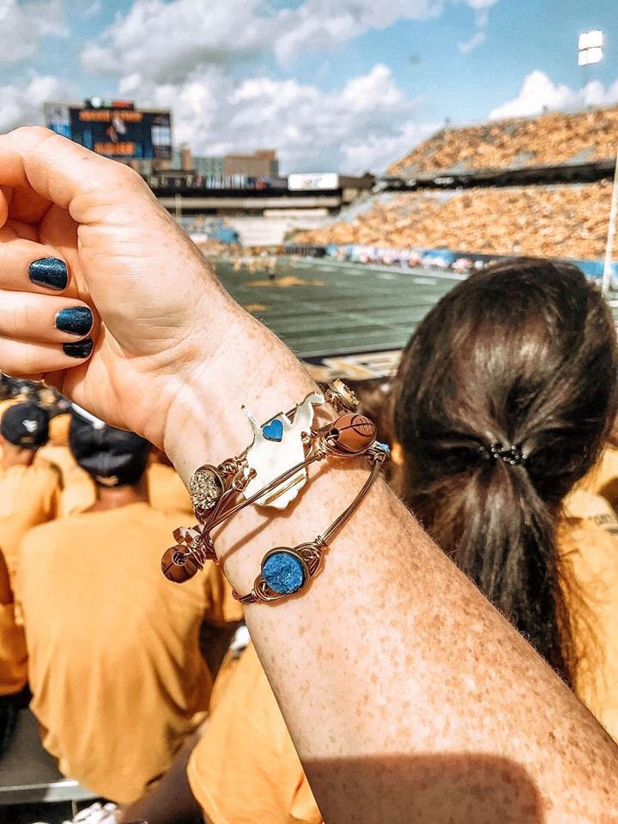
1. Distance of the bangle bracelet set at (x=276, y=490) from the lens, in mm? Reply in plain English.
The camera is 266 millimeters from the bangle bracelet set at (x=276, y=490).
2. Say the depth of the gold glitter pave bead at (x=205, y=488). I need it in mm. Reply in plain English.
That's 271 millimeters.
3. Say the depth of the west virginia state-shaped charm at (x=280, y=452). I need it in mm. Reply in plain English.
Approximately 270 millimeters.
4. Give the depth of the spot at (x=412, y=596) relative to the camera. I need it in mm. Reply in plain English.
The spot at (x=412, y=596) sits about 255 millimeters away.
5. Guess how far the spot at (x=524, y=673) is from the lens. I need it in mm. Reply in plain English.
248 millimeters from the camera.
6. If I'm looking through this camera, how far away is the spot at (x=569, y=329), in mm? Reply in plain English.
345 millimeters or so.
